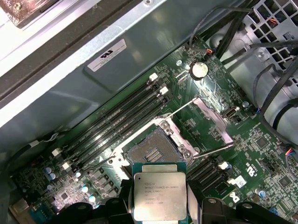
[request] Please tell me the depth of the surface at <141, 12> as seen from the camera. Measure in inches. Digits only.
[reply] 4
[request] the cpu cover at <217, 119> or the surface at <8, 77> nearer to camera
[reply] surface at <8, 77>
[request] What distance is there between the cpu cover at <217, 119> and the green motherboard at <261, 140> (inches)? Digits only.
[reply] 3
